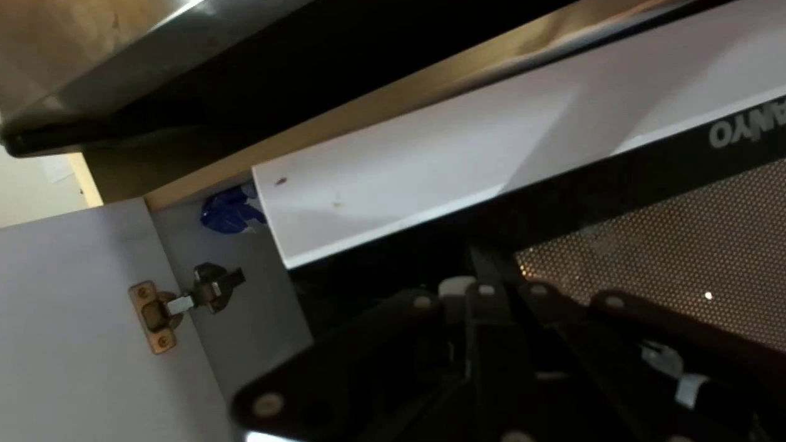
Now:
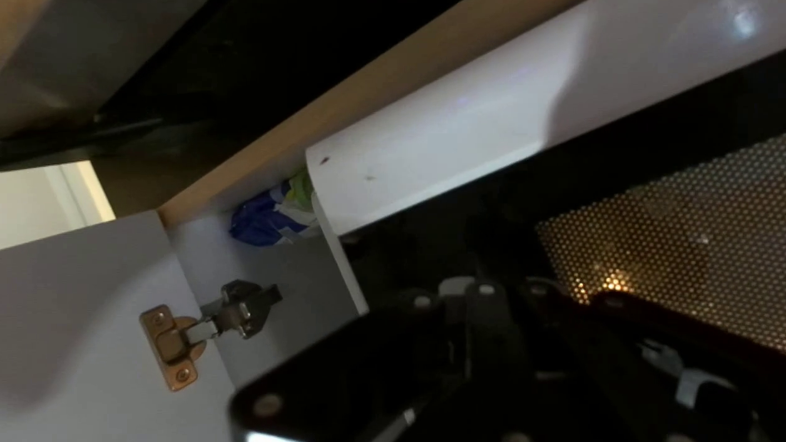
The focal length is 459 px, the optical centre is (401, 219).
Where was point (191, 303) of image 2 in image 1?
[171, 280]
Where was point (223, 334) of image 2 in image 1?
[198, 308]
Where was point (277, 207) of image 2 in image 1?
[248, 201]
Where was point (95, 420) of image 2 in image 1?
[94, 375]
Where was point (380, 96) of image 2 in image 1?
[357, 124]
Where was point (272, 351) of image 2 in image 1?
[238, 324]
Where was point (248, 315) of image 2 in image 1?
[219, 292]
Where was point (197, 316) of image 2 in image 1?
[176, 292]
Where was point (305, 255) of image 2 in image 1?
[265, 243]
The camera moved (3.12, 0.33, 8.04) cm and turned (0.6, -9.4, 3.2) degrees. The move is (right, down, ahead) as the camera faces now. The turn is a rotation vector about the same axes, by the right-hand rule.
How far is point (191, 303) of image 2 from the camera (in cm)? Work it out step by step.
Same point in image 1: (171, 280)
Lens distortion: small
Corrected for the turn = (171, 280) rotated by (-0.6, 9.4, -3.2) degrees = (262, 291)
Disparity in x = 262 - 191 = 71 px
Pixels from centre = 262 - 401 = -139 px
Depth = (focal length · move right - pixels from centre · move ahead) / disparity = (459 · 3.12 - (-139) · 8.04) / 71 = (1432.08 - (-1117.56)) / 71 = 2549.64 / 71 = 35.9 cm
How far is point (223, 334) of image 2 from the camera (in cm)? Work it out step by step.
Same point in image 1: (198, 308)
Lens distortion: small
Corrected for the turn = (198, 308) rotated by (-0.6, 9.4, -3.2) degrees = (287, 317)
Disparity in x = 287 - 223 = 64 px
Pixels from centre = 287 - 401 = -114 px
Depth = (focal length · move right - pixels from centre · move ahead) / disparity = (459 · 3.12 - (-114) · 8.04) / 64 = (1432.08 - (-916.56)) / 64 = 2348.64 / 64 = 36.7 cm
